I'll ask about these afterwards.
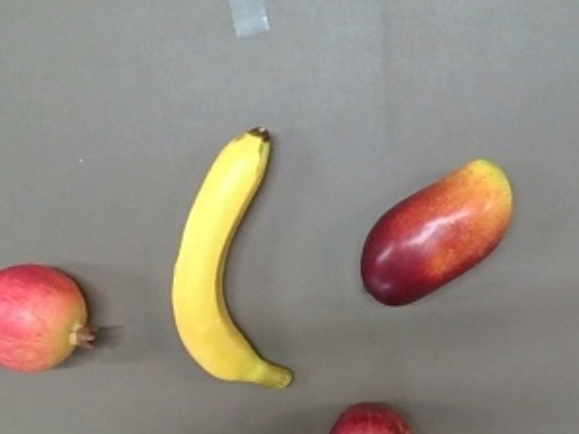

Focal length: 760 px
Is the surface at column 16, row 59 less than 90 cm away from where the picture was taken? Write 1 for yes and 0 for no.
1
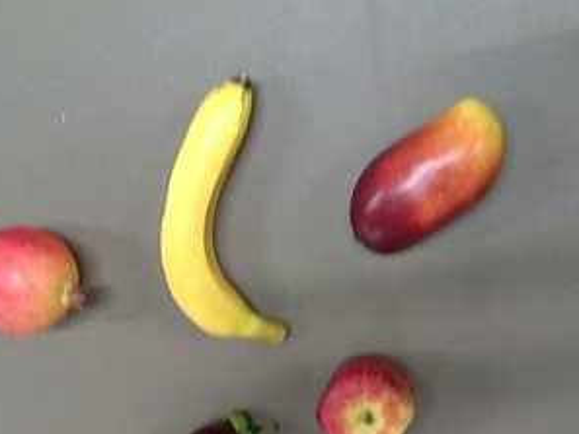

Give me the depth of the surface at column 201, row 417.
about 59.7 cm
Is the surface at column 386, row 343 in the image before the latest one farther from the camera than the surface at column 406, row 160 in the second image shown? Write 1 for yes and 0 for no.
1
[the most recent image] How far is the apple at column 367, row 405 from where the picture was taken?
about 51.1 cm
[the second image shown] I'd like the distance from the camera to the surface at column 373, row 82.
about 53.9 cm
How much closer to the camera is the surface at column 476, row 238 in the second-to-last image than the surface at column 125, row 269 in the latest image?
8.4 cm
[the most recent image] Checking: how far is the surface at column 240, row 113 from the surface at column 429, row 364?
about 23.2 cm
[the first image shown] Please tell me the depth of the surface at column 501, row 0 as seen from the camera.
about 53.6 cm
